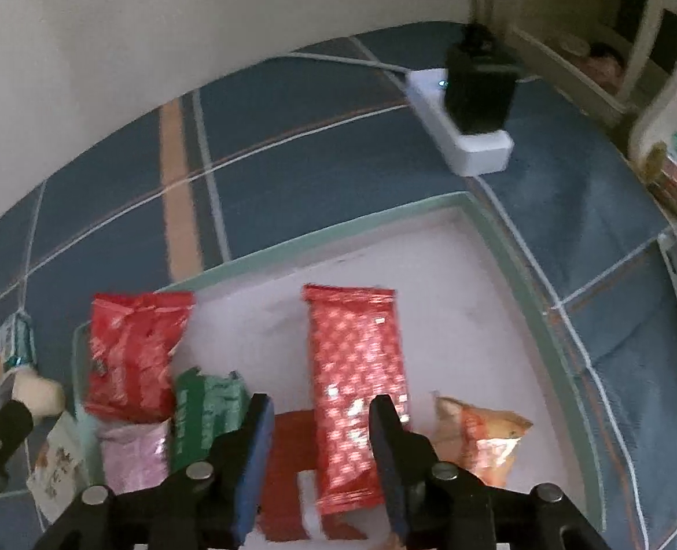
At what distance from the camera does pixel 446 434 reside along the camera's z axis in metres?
0.151

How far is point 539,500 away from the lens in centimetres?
5.9

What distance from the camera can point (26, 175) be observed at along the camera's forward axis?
12.83 inches

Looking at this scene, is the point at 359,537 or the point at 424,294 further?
the point at 424,294

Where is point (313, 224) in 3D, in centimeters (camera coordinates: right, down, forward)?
(-1.7, -3.7, 25.4)

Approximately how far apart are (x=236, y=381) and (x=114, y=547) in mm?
134

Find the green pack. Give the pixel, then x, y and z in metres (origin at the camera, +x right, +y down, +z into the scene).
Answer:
[205,417], at (-0.072, 0.076, 0.171)

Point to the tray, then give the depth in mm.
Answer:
(502, 243), 201 mm

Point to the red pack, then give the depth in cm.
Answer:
(355, 394), 17.4 cm

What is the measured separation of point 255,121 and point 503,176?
9.05 inches

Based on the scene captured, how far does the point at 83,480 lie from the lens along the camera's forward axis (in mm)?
168

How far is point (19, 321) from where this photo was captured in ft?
0.737

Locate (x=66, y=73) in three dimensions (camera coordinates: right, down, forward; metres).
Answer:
(-0.298, -0.241, 0.265)

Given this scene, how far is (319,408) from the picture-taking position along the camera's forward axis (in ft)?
0.549

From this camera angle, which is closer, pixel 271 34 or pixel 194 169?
pixel 194 169

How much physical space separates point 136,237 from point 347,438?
23.8 centimetres

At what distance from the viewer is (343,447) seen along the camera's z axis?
15.9 cm

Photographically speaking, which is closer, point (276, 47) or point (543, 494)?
point (543, 494)

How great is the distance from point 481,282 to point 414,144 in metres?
0.134

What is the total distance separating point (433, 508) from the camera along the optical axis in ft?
0.210
